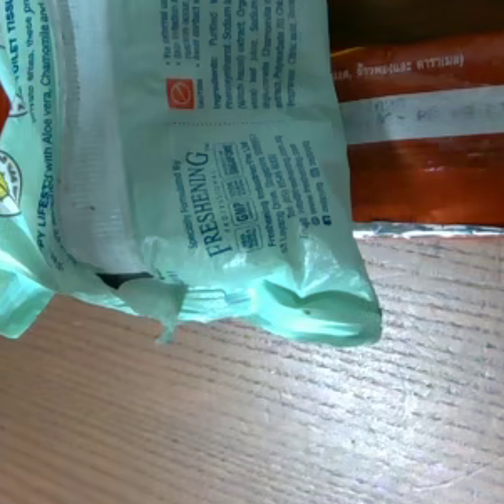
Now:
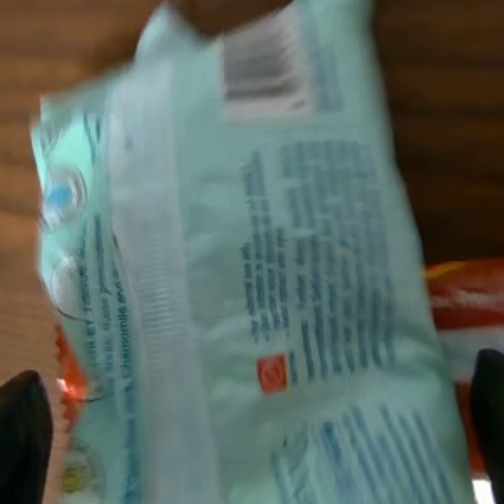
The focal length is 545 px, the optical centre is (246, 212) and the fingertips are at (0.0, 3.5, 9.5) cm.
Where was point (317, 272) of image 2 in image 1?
[228, 11]
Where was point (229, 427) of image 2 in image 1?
[136, 130]
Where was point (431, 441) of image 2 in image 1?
[315, 161]
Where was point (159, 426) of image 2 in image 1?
[73, 127]
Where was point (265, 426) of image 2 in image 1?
[170, 136]
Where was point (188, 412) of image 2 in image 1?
[100, 116]
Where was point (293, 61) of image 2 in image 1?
out of view
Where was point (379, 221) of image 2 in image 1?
out of view
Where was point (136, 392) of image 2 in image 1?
[54, 98]
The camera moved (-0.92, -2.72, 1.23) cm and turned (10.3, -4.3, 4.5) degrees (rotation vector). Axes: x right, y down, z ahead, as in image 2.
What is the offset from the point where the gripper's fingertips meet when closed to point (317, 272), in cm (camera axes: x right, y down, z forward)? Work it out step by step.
Match in image 1: (228, 11)
Lens distortion: small
Without the rotation = (228, 11) rotated by (-10.3, 4.3, -4.5) degrees = (258, 117)
Shift in y = 117 - 272 = -155 px
Pixels from centre = 117 - 212 = -95 px
Depth = (focal length * move down - pixels from centre * move ahead) / shift = (545 * (-2.72) - (-95) * 1.23) / (-155) = (-1482.4 - (-116.85)) / (-155) = -1365.55 / (-155) = 8.8 cm
Right of the camera = (x - centre x) * depth / focal length = (317 - 246) * 8.8 / 545 = 1.1 cm
Down from the camera = (y - centre y) * depth / focal length = (272 - 212) * 8.8 / 545 = 1.0 cm
Offset = (right, down, depth) - fingertips = (1.1, 1.0, 8.8) - (0.0, 3.5, 9.5) = (1.1, -2.5, -0.7) cm
Between the fingers? no
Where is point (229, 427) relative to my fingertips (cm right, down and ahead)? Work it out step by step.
Match in image 1: (136, 130)
Lens distortion: small
Without the rotation = (136, 130) rotated by (-10.3, 4.3, -4.5) degrees = (177, 236)
Shift in y = 236 - 427 = -191 px
Pixels from centre = 236 - 212 = 24 px
Depth = (focal length * move down - pixels from centre * move ahead) / shift = (545 * (-2.72) - 24 * 1.23) / (-191) = (-1482.4 - 29.52) / (-191) = -1511.92 / (-191) = 7.9 cm
Right of the camera = (x - centre x) * depth / focal length = (229 - 246) * 7.9 / 545 = -0.2 cm
Down from the camera = (y - centre y) * depth / focal length = (427 - 212) * 7.9 / 545 = 3.1 cm
Offset = (right, down, depth) - fingertips = (-0.2, 3.1, 7.9) - (0.0, 3.5, 9.5) = (-0.2, -0.4, -1.6) cm
Between the fingers? yes
